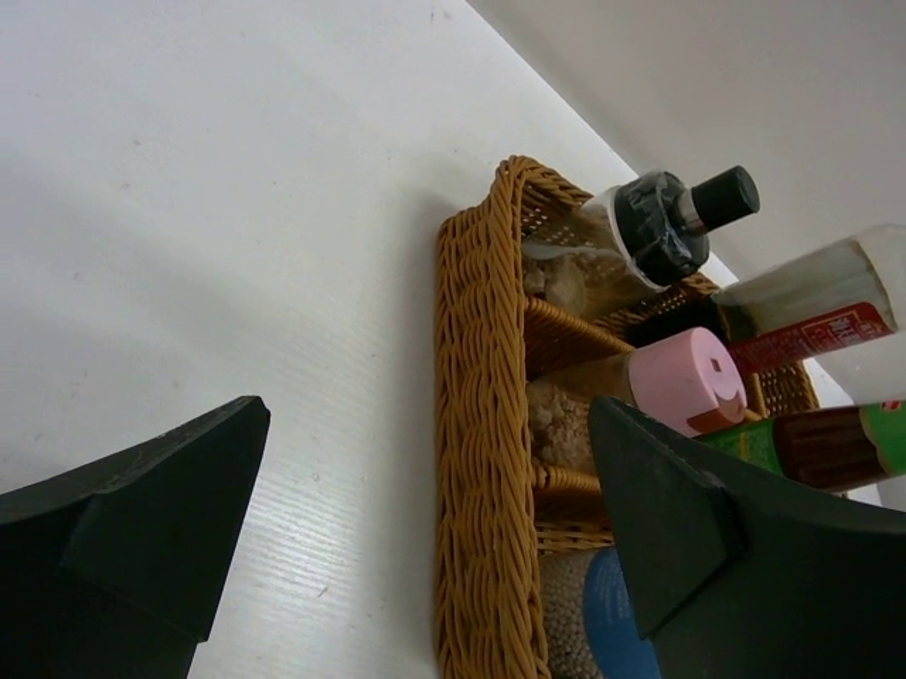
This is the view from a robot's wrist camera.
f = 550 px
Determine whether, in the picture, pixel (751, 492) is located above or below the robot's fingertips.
In the picture, pixel (751, 492) is below the robot's fingertips.
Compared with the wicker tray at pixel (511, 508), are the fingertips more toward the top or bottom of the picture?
The fingertips are closer to the top edge than the wicker tray at pixel (511, 508).
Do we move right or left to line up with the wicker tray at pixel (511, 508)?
Right, as far as I can tell.
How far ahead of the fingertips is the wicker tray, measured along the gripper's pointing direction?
Roughly 0.3 inches ahead of the tips.
